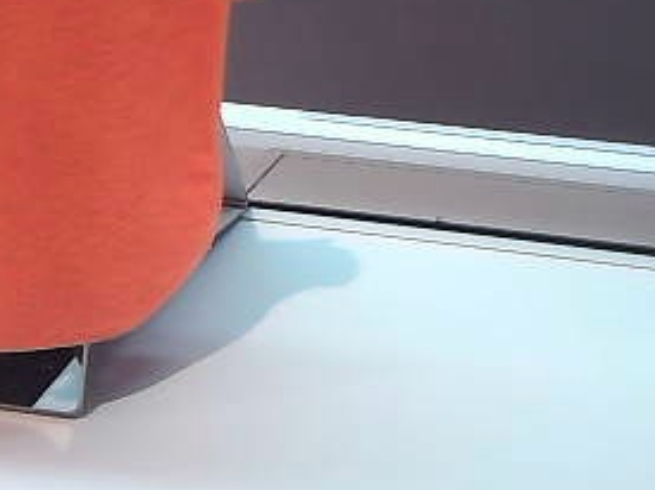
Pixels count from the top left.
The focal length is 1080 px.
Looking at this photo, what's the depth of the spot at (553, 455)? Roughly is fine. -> Along the camera's viewing axis, the spot at (553, 455) is 42 centimetres out.
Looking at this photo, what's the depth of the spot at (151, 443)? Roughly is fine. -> Along the camera's viewing axis, the spot at (151, 443) is 43 centimetres out.
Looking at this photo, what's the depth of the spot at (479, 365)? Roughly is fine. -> Along the camera's viewing axis, the spot at (479, 365) is 48 centimetres out.
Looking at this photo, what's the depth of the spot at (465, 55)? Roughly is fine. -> Along the camera's viewing axis, the spot at (465, 55) is 70 centimetres out.
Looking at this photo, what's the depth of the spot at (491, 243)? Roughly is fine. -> Along the camera's viewing axis, the spot at (491, 243) is 60 centimetres out.
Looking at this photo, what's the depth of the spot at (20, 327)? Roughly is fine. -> Along the camera's viewing axis, the spot at (20, 327) is 44 centimetres out.
